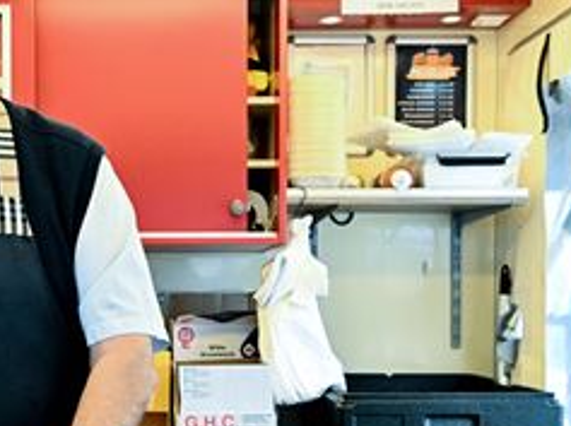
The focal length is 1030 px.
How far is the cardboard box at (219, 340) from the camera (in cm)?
321.7
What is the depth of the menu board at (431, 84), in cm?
355.1
